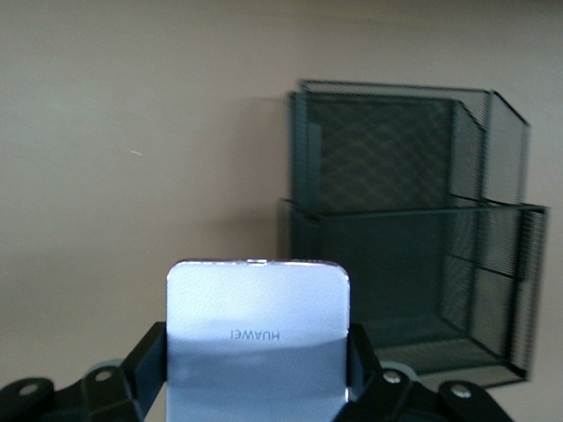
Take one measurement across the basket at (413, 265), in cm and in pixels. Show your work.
Physical span ≈ 30.0 cm
Edges: (279, 224), (544, 241)
Span in pixels = sqrt((544 - 279)^2 + (241 - 224)^2) = 266 px
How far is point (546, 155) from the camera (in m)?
0.52
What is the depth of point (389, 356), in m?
0.42
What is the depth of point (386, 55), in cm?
44.9
